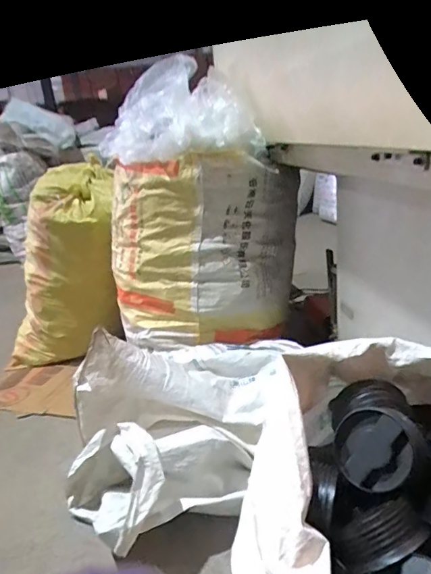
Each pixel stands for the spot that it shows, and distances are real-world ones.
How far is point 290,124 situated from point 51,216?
82.5 centimetres

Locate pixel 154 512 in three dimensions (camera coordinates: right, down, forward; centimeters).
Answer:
(-12.6, 46.3, 90.9)

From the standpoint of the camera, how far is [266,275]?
4.266 ft

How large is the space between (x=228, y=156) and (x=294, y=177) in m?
0.257

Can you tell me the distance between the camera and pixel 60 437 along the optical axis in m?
1.387

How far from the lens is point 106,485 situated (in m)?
1.137

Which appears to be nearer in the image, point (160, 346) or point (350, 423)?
point (350, 423)

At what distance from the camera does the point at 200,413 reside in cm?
106.6

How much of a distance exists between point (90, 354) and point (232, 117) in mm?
687

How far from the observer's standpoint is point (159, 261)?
1.264 meters

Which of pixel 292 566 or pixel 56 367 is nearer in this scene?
pixel 292 566

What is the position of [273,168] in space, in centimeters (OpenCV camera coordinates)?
(15.9, -32.3, 120.7)

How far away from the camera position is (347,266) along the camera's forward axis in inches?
43.96

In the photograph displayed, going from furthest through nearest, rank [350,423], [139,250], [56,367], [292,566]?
[56,367]
[139,250]
[350,423]
[292,566]

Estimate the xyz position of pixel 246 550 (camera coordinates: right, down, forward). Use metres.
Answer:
(0.025, 0.211, 0.356)

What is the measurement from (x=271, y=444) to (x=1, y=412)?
1504 millimetres

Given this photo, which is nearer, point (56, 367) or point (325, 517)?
point (325, 517)

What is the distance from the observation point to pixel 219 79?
1.164 m

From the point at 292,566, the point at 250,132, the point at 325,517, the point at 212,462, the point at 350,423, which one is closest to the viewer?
the point at 292,566

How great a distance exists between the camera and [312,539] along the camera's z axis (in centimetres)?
33.4

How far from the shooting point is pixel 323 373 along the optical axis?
0.483 meters

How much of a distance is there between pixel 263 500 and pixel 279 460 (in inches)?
1.35

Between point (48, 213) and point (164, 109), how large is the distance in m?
0.573
